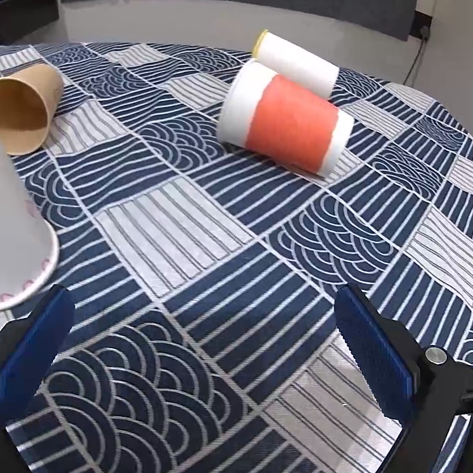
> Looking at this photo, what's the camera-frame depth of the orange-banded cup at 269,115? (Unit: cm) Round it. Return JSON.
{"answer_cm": 22}
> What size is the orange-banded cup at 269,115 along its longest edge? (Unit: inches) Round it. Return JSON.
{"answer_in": 4}
